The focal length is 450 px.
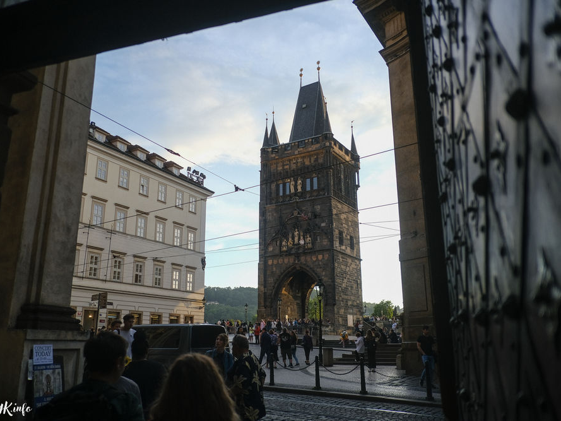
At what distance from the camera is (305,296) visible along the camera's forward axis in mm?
51155

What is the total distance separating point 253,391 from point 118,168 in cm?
2800

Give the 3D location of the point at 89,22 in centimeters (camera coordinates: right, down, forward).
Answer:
(-106, -104, 247)

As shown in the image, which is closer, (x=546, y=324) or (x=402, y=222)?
(x=546, y=324)

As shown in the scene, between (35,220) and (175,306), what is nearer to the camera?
(35,220)

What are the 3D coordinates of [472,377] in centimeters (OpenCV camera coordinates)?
(43, 37, 102)

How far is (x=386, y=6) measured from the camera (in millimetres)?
13022

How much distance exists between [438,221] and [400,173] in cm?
1165

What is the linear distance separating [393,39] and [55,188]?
1051cm

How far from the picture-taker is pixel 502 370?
2.19ft

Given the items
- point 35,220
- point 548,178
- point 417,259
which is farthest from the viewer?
point 417,259

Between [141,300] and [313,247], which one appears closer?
[141,300]

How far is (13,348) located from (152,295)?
27.3 metres

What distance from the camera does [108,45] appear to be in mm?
2649

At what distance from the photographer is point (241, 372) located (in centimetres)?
465

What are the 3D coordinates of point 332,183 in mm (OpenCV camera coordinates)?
(5422, -2776, 47394)

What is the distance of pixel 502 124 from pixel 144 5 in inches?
85.7

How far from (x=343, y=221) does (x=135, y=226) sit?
24.1 metres

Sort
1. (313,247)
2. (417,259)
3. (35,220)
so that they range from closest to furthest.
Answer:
(35,220) < (417,259) < (313,247)

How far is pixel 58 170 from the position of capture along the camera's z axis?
5767 mm

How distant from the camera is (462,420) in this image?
1.23m

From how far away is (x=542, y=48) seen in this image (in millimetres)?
456

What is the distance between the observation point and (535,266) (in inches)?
19.6
